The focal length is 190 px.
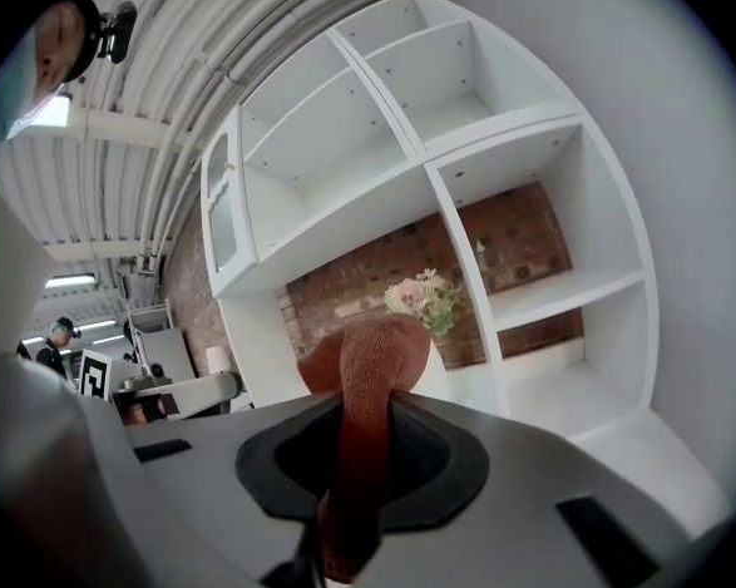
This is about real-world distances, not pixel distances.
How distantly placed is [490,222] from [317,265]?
0.56 metres

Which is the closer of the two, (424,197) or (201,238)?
(424,197)

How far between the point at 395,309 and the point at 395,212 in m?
0.21

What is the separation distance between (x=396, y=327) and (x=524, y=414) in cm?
56.7

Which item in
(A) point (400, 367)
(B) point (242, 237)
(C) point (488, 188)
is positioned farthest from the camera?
(B) point (242, 237)

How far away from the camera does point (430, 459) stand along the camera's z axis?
60 millimetres

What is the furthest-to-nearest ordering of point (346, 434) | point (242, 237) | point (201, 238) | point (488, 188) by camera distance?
point (201, 238) > point (242, 237) > point (488, 188) > point (346, 434)

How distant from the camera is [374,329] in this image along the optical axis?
0.11 m

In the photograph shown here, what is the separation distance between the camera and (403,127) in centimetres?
24.7

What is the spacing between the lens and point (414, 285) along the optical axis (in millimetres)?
390

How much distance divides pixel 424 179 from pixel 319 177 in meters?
0.46

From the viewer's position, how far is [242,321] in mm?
602

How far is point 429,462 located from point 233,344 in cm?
69.3

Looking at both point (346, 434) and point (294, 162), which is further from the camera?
point (294, 162)

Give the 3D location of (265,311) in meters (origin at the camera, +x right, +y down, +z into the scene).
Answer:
(-0.410, 0.069, 0.699)

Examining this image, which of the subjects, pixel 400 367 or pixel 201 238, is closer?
pixel 400 367

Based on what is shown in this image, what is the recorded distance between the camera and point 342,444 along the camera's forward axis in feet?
0.28

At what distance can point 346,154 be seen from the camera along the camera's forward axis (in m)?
0.55

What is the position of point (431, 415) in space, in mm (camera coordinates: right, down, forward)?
(28, 54, 73)

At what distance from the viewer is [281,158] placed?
47.5cm

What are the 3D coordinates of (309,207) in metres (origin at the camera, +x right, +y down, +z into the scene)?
(-0.211, -0.312, 0.631)

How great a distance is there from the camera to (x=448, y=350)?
0.55 m

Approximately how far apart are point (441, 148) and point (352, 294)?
0.53 meters
